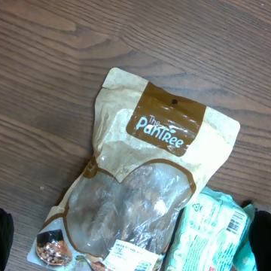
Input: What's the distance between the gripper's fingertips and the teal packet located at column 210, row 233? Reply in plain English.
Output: From the end effector fingertips to the teal packet located at column 210, row 233 it is 21.1 centimeters.
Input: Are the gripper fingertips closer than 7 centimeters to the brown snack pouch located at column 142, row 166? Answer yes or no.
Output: no
